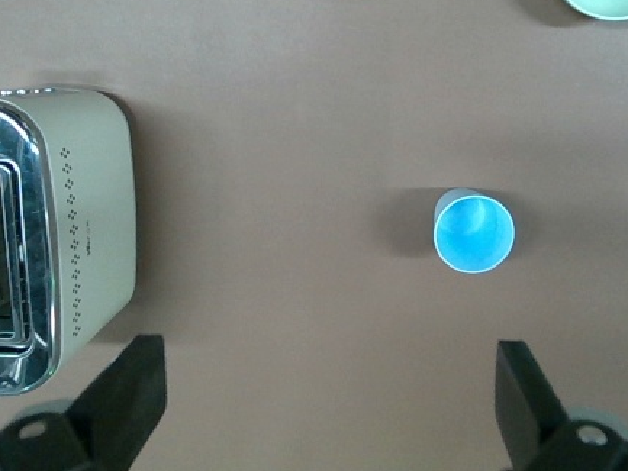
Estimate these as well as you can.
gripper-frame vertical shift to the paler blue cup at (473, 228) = Down by 49 mm
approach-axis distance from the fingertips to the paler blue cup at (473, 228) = 429 mm
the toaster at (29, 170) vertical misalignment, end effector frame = Up by 29 mm
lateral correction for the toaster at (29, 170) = Left
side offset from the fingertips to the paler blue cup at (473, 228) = Right by 122 mm
